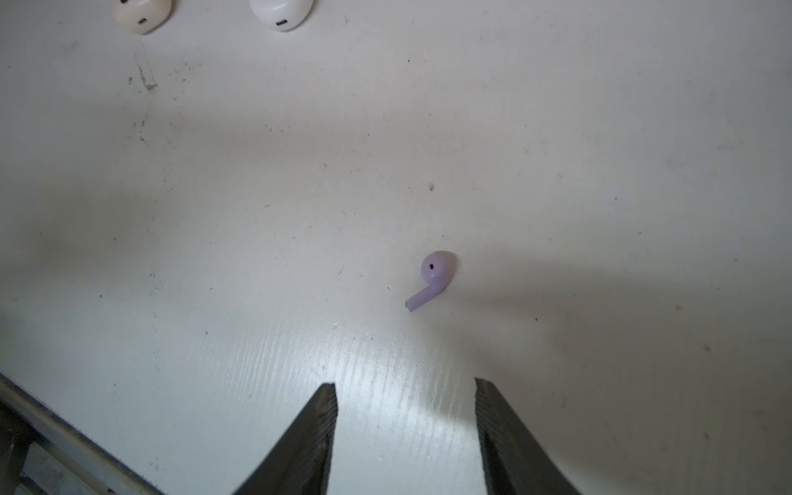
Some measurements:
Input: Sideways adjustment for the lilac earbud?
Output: Right 0.017 m
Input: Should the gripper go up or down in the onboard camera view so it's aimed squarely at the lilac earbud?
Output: Up
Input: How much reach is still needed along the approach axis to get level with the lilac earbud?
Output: 0.065 m
